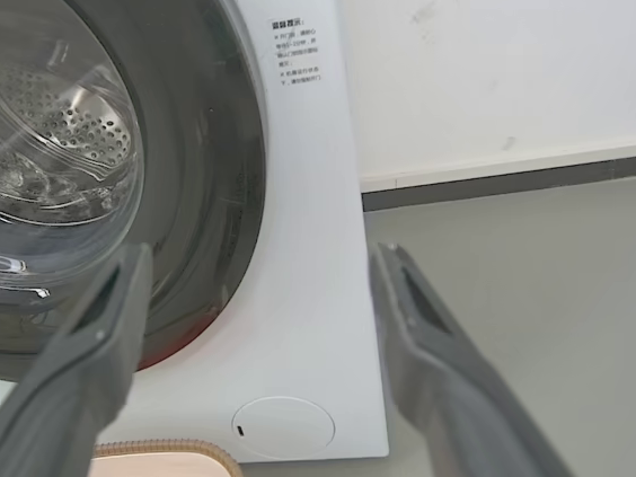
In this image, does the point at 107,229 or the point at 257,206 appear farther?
the point at 107,229

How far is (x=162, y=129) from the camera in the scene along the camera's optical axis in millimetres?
388

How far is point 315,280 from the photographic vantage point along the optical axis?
0.511 m

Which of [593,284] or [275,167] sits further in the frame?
[593,284]

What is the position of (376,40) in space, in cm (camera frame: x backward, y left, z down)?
(-98.0, -9.7, -34.4)

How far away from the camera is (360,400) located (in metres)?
0.602

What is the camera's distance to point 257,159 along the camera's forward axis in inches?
14.97

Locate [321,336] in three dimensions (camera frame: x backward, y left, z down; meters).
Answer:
(-0.548, -0.002, 0.095)

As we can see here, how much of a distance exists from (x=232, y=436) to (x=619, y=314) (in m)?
0.573

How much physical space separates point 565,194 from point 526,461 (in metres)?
1.133

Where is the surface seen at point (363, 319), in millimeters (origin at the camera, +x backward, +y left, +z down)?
(-537, -41, 77)

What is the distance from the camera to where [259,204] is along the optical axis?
39.9 cm

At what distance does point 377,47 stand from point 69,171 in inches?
25.50

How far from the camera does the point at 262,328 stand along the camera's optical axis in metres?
0.543

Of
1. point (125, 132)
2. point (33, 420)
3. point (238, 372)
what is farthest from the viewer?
point (238, 372)

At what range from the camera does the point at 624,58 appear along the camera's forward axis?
1009mm

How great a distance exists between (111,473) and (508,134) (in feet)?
2.886

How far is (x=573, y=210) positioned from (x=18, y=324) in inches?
37.01

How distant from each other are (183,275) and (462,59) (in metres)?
0.746

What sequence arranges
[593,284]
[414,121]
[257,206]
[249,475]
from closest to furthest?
1. [257,206]
2. [249,475]
3. [593,284]
4. [414,121]

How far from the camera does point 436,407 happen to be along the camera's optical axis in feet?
0.276

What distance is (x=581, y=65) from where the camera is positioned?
1.013 meters

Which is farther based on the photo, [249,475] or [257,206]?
[249,475]
